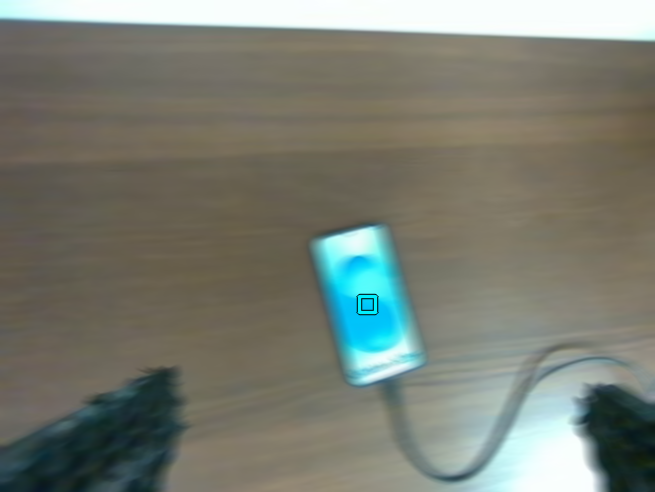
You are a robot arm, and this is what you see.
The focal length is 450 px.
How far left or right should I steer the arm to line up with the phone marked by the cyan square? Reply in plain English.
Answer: About 0.023 metres left.
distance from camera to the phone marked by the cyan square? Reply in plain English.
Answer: Around 0.465 metres.
